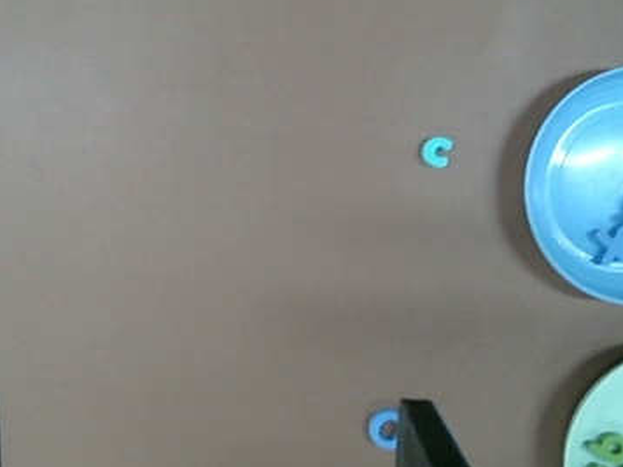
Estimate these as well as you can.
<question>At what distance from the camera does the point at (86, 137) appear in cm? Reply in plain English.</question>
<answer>It's 54.2 centimeters away.</answer>
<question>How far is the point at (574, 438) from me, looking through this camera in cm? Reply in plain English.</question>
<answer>About 62.2 centimeters from the camera.</answer>
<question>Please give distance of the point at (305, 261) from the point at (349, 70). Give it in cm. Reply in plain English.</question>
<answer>~16.5 centimeters</answer>
